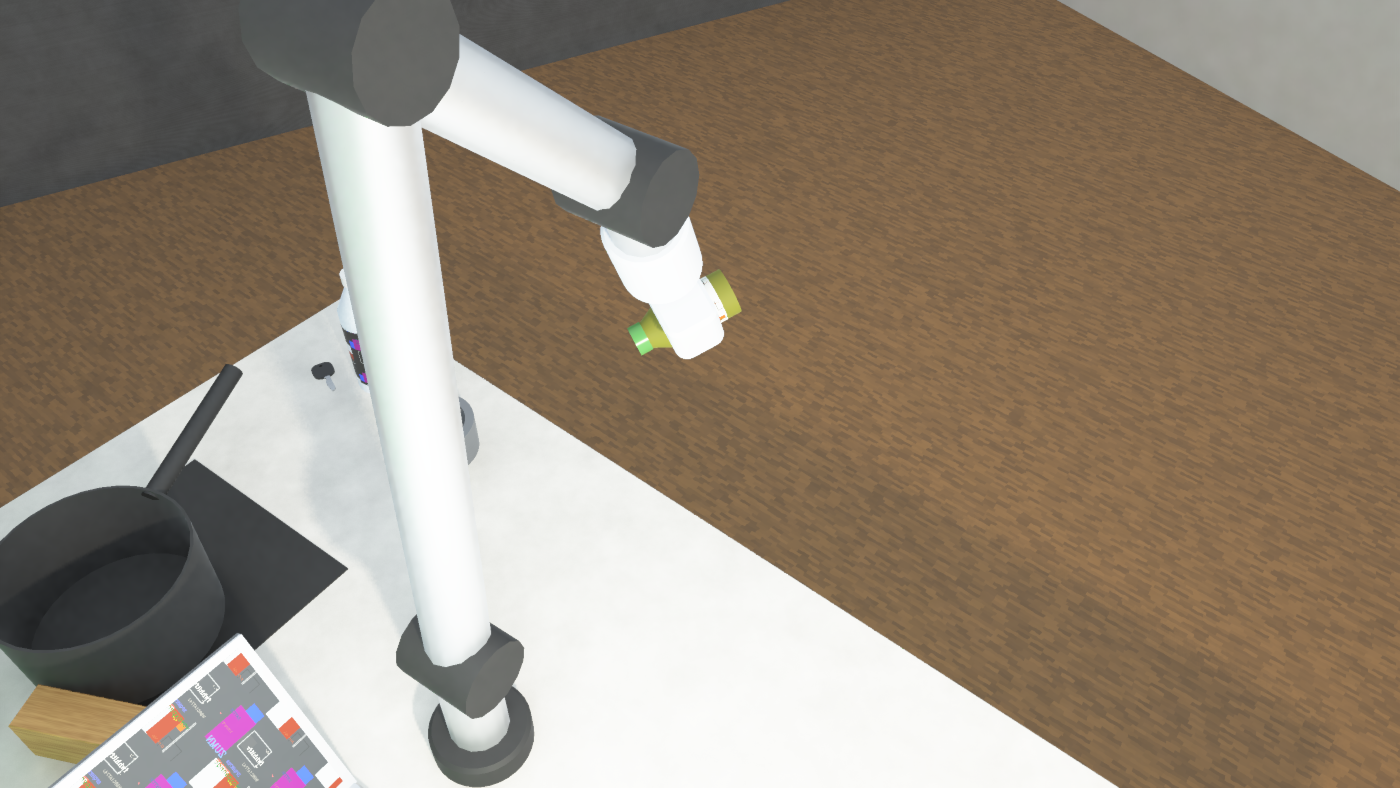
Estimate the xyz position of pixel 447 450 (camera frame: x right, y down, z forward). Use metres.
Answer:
(-0.175, 0.039, 0.738)

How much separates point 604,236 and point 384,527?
548mm

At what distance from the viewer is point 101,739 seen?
0.980m

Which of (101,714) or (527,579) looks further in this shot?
(527,579)

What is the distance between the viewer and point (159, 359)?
2654 mm

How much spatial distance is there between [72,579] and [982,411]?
1.962m

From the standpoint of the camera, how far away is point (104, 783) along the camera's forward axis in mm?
860

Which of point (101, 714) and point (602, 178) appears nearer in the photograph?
point (602, 178)

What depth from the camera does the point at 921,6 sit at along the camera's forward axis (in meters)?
4.071

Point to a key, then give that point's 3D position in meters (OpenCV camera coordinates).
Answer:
(324, 373), at (-0.494, -0.027, 1.402)

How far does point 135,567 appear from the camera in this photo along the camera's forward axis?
117.9cm

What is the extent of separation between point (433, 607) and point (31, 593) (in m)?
0.559

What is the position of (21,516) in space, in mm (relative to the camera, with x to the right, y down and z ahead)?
(-787, 142, 1235)

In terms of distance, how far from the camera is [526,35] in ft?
11.856

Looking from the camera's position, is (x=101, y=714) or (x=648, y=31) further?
(x=648, y=31)

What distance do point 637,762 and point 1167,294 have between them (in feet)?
7.730

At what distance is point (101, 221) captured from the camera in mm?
3051

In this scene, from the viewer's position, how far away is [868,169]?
3285 mm
